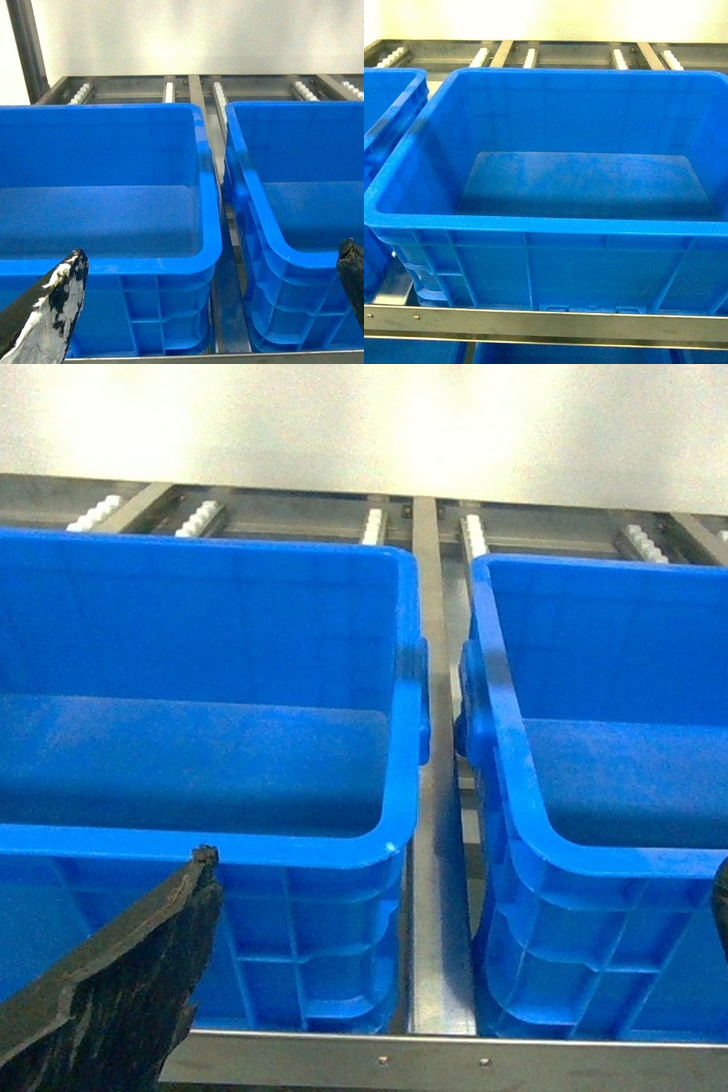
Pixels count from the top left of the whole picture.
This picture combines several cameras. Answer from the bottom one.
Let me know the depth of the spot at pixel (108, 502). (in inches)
Depth: 41.4 inches.
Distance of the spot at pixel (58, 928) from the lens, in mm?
Somewhere near 282 millimeters.
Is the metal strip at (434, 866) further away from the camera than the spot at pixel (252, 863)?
yep
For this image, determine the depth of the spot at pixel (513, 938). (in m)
It's roughly 0.288 meters from the lens.
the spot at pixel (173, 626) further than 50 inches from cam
nope
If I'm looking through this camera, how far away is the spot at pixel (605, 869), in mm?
I'd say 228 millimeters.
